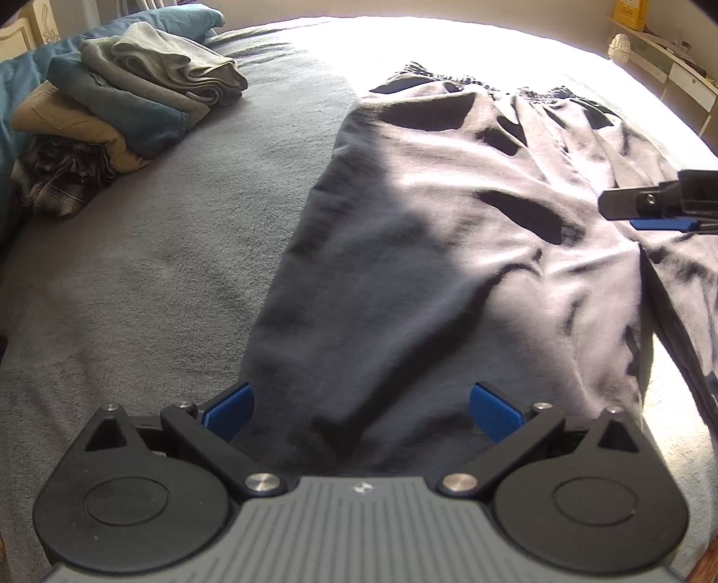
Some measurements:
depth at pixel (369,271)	8.7 inches
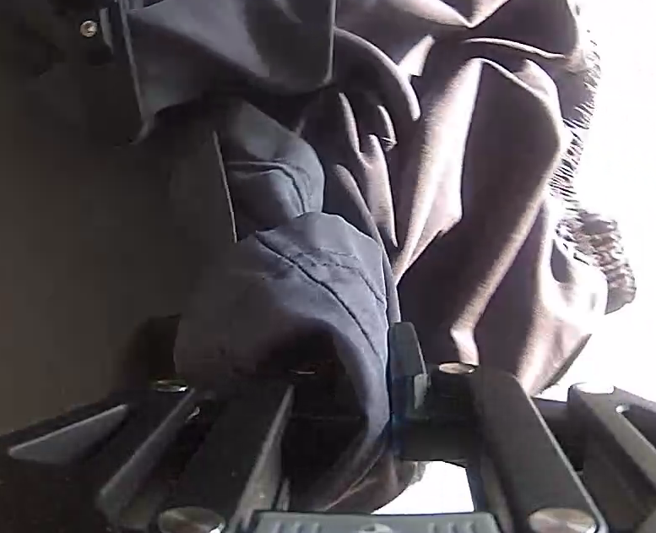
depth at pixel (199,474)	2.8 inches
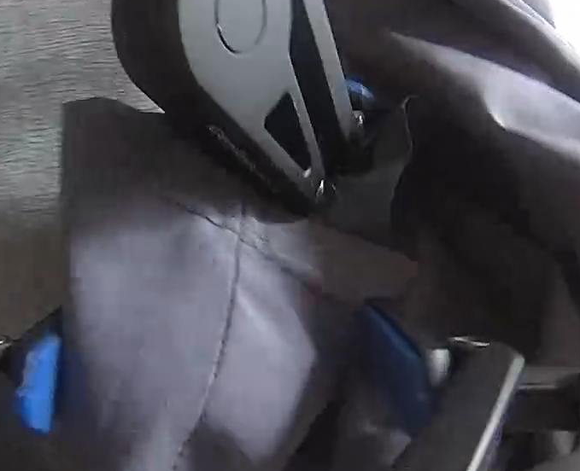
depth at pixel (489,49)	8.6 inches
